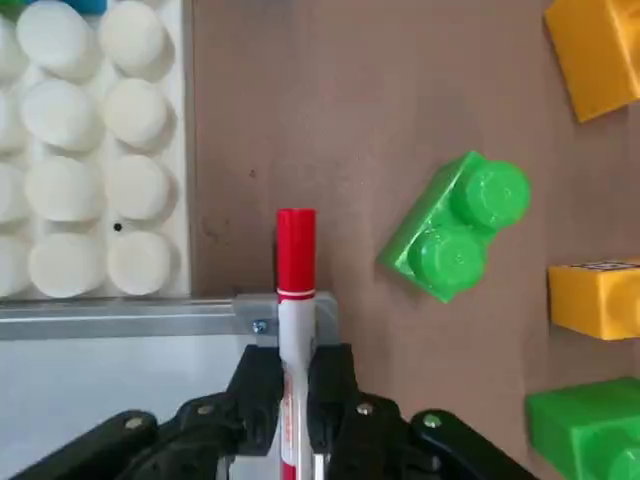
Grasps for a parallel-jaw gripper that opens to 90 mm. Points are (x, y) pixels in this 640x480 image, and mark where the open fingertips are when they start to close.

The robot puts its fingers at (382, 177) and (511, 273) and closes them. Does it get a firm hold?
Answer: Yes

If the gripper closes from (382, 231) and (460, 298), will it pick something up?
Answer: Yes

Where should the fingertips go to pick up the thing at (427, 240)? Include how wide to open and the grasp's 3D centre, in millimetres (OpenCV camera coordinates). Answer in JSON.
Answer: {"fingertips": [[402, 195], [491, 256]], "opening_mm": 51, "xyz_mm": [58, -8, 179]}

